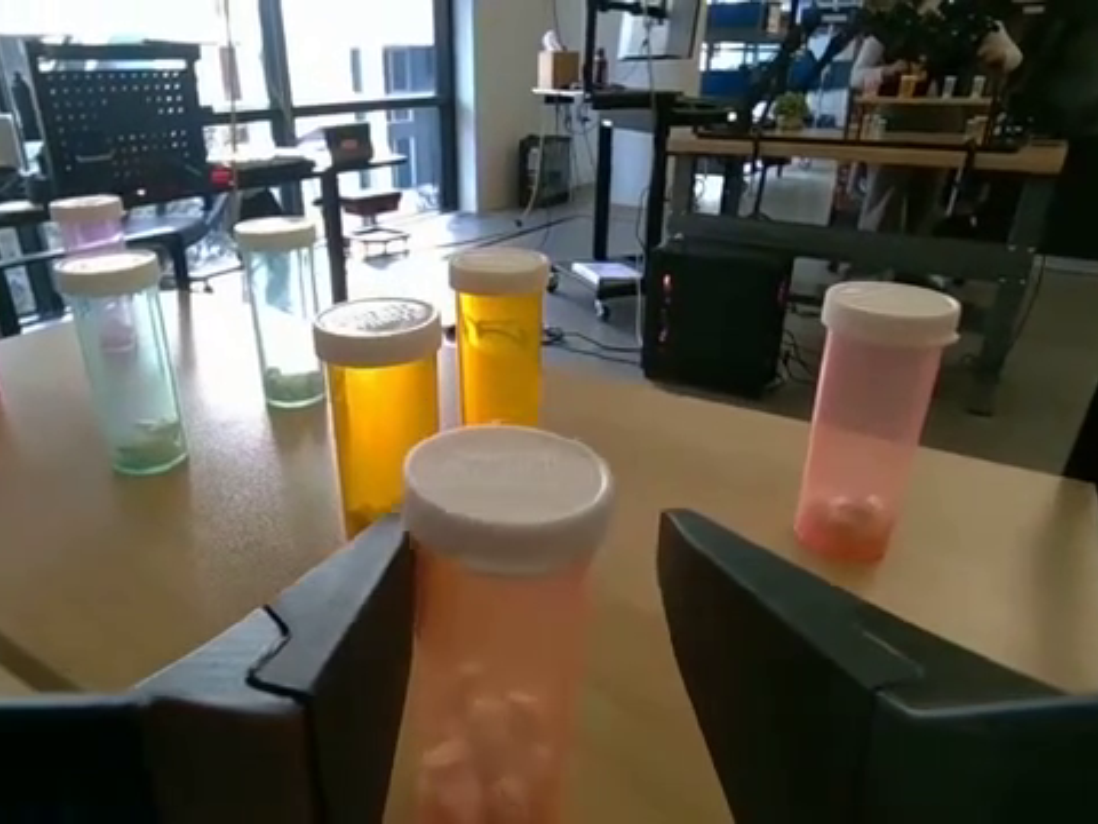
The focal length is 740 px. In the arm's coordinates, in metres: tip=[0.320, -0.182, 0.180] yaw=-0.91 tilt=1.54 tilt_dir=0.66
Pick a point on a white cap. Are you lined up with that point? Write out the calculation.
White cap: pixel (506, 484)
Where the gripper would land, going straight down: (551, 538)
Gap right in the image ~ -0.006 m
Gap up in the image ~ -0.004 m
Image right, in the arm's axes = (cos(yaw), sin(yaw)) = (cos(-0.91), sin(-0.91)) = (0.614, -0.790)
Image up, in the arm's axes = (-sin(yaw), cos(yaw)) = (0.790, 0.614)
Move = gap right * image right + gap up * image up = -0.006 * (0.614, -0.790) + (-0.004) * (0.790, 0.614) = (-0.007, 0.002) m
Target = tip + move = (0.320, -0.182) + (-0.007, 0.002) = (0.313, -0.180) m
Distance to move = sqrt((-0.007)**2 + 0.002**2) = 0.007 m
Lined up (within 0.02 m)? 0.007 < 0.02, so yes
